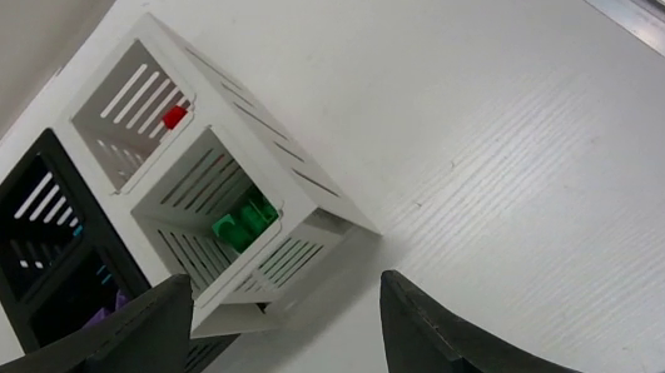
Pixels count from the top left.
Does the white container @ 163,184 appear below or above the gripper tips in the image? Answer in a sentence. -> The white container @ 163,184 appears above the gripper tips in the image.
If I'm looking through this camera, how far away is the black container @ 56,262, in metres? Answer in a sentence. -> From where the picture was taken, the black container @ 56,262 is about 0.324m away.
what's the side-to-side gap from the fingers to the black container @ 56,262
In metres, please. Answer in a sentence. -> The lateral move that lines the hand up with the black container @ 56,262 is 0.156m left.
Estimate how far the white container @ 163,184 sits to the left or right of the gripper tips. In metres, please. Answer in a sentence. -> With respect to the gripper tips, the lateral displacement of the white container @ 163,184 is 0.080m left.
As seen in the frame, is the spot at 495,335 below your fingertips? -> Yes.
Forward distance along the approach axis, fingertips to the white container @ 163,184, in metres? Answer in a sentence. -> Only counting the approach direction, the white container @ 163,184 is forward of the fingertip plane by 0.131m.
